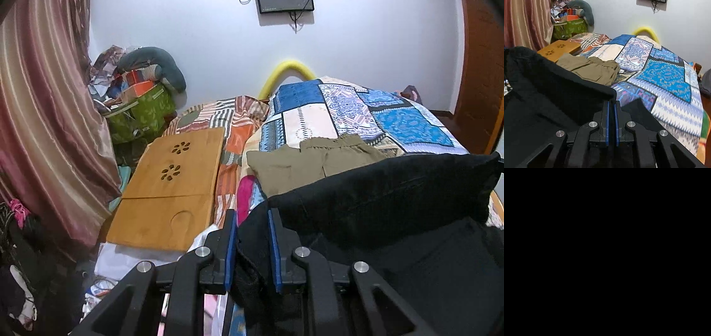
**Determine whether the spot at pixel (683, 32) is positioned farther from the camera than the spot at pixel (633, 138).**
yes

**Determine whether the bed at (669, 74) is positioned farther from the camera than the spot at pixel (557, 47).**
no

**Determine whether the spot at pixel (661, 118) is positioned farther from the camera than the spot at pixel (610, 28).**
no

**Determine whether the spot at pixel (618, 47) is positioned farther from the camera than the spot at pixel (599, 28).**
no

